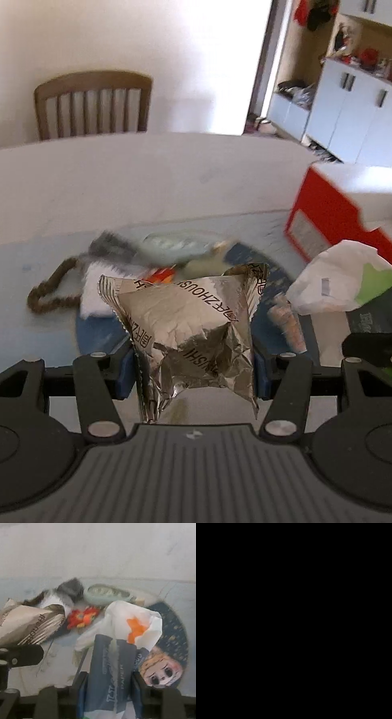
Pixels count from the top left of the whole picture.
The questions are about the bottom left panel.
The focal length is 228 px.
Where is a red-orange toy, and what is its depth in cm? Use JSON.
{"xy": [82, 618], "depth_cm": 33.8}
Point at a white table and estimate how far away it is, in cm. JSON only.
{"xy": [116, 543], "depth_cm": 49.5}
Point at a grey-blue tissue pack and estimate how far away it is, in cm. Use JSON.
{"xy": [112, 675], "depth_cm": 12.0}
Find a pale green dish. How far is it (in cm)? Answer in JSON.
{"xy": [106, 592], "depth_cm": 36.1}
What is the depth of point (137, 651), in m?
0.131
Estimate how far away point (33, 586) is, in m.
0.433
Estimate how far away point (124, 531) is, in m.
0.531
